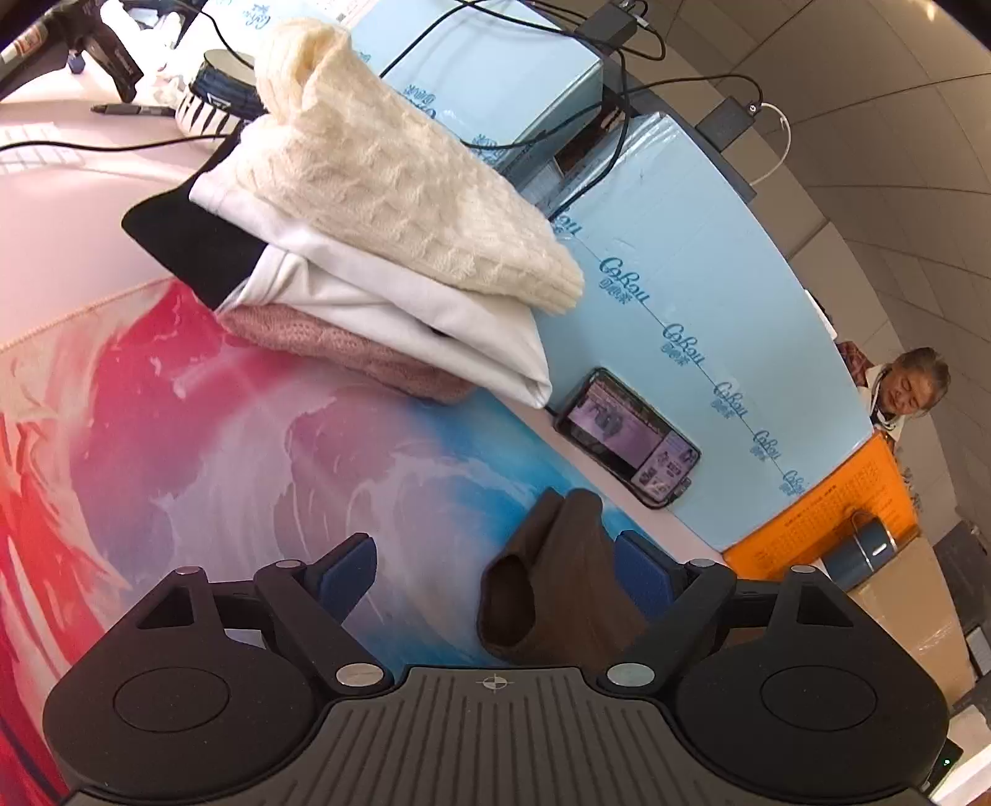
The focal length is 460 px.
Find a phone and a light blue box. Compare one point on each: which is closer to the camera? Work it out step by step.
Phone: pixel (604, 418), depth ≈ 44.6 cm
Light blue box: pixel (693, 306), depth ≈ 39.7 cm
Compare the depths: 39.7 < 44.6
Closer to the camera: light blue box
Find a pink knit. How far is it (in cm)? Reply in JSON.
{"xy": [283, 328], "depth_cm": 20.4}
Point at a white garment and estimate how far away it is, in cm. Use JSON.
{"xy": [311, 273], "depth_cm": 20.4}
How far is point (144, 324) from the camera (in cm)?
17.1
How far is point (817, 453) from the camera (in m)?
0.479
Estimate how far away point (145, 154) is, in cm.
23.1
